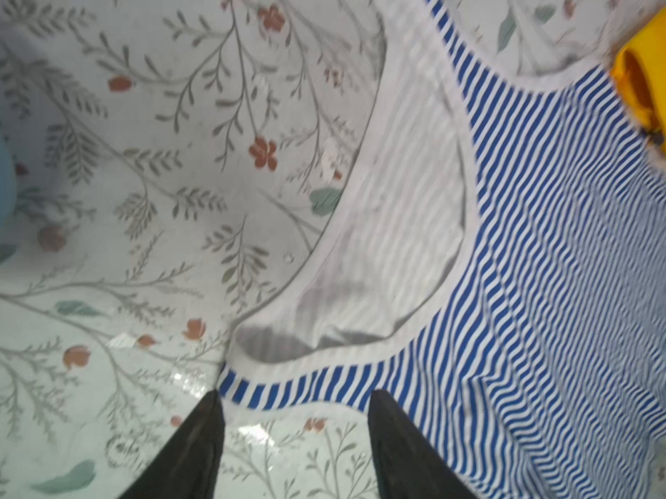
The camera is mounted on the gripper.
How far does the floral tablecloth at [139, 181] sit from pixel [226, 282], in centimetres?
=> Around 6.8 cm, point to point.
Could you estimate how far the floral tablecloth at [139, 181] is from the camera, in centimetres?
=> The camera is 13.8 cm from the floral tablecloth at [139, 181].
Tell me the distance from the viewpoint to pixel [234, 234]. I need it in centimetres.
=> Roughly 15.8 cm.
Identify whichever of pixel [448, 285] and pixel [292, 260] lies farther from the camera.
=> Pixel [448, 285] sits farther back.
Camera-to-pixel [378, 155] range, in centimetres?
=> It's 19.5 cm away.
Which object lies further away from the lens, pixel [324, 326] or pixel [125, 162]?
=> It would be pixel [324, 326].
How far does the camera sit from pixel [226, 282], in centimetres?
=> That's 15.7 cm.
